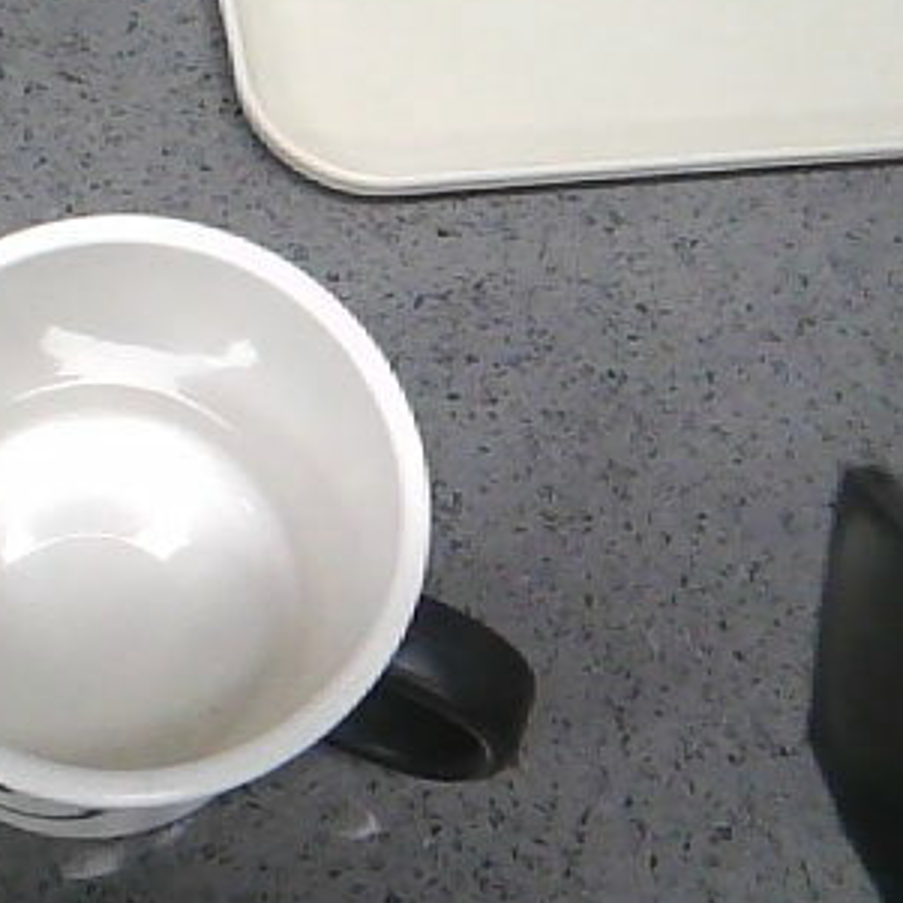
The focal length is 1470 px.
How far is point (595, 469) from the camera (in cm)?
34.3
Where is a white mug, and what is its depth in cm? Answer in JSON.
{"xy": [124, 451], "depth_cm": 30.6}
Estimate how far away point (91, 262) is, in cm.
25.6
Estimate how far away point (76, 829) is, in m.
0.281
